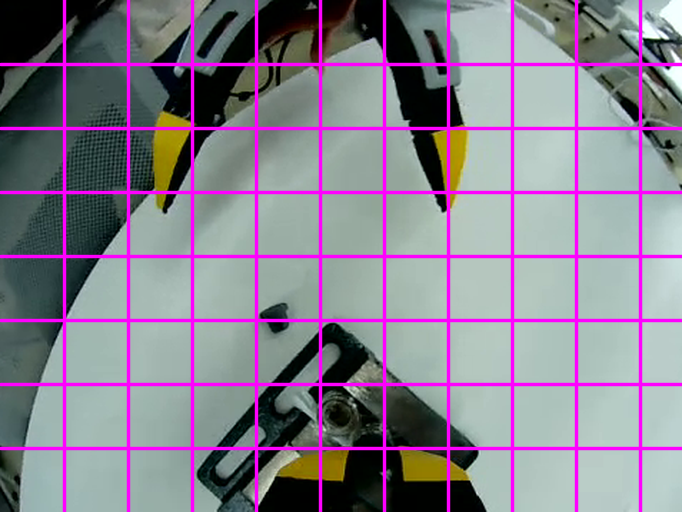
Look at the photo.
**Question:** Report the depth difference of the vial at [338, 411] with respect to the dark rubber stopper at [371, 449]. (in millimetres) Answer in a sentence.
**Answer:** Taking the dark rubber stopper at [371, 449] as the reference, the vial at [338, 411] is farther away by 22 mm.

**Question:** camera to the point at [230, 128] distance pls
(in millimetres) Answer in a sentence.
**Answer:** The point at [230, 128] lies at roughly 231 mm from the camera.

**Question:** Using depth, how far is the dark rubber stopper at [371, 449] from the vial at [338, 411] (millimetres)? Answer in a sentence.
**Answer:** The vector from the dark rubber stopper at [371, 449] to the vial at [338, 411] has a length of 27 mm.

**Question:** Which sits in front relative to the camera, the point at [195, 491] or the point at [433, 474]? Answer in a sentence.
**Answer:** Of the point at [433, 474] and the point at [195, 491], the one nearer the lens is the point at [433, 474].

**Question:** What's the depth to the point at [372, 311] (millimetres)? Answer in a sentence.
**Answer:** The point at [372, 311] is at a depth of 191 mm.

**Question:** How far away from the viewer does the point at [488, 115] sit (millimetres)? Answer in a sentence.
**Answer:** The camera sees the point at [488, 115] at a depth of 240 mm.

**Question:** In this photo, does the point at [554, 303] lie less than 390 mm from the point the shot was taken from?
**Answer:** yes

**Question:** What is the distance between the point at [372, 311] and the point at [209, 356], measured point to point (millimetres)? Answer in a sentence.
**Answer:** The distance of the point at [372, 311] from the point at [209, 356] is about 114 mm.

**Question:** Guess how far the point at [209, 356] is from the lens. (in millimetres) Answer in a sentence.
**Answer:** The camera depth at the point at [209, 356] is 182 mm.

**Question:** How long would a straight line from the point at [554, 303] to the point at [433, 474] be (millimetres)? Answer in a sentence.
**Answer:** The 3D distance between the point at [554, 303] and the point at [433, 474] comes to 187 mm.

